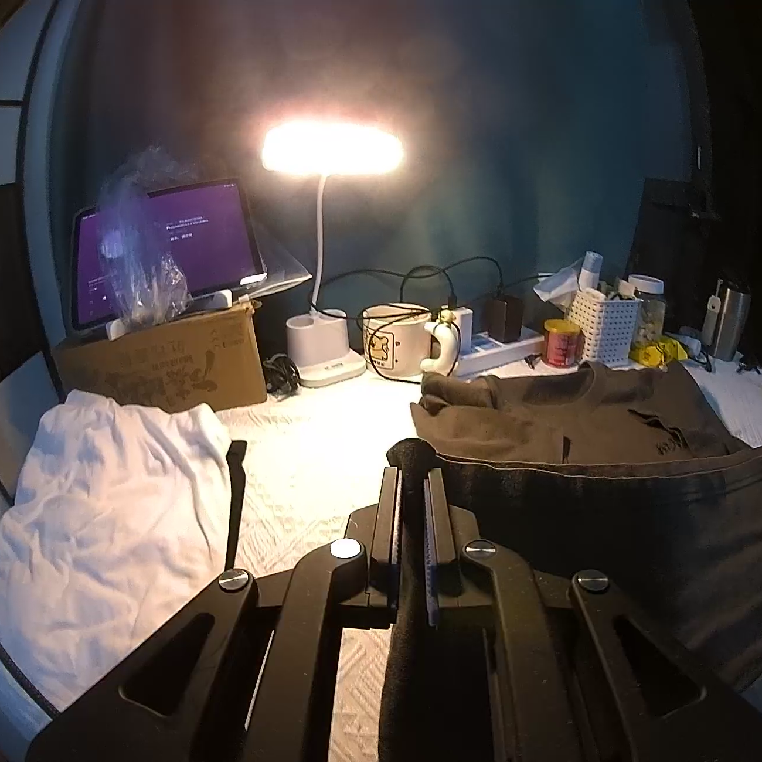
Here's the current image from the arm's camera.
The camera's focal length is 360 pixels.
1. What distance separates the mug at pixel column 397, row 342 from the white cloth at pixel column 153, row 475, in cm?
It's about 33.5 cm.
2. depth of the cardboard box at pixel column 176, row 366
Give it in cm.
The camera is 34.3 cm from the cardboard box at pixel column 176, row 366.
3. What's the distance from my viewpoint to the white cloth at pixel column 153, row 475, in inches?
Estimated at 10.6 in.
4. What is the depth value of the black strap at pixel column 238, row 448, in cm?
I'd say 34.0 cm.
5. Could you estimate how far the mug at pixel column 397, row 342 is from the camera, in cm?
I'd estimate 47.3 cm.
